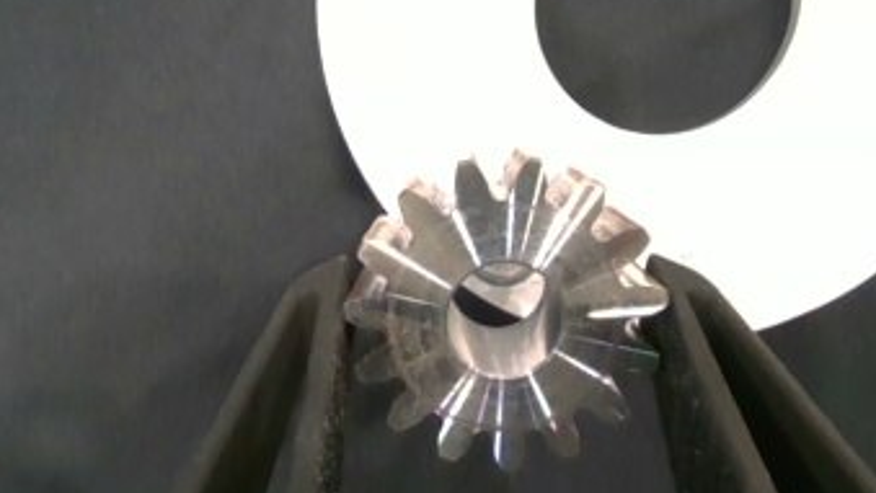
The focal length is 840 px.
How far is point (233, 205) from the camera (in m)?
0.191
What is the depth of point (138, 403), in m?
0.205
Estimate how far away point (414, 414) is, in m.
0.114
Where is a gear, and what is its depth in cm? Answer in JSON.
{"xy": [505, 292], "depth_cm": 11.1}
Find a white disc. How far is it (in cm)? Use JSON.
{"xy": [786, 194], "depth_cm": 16.7}
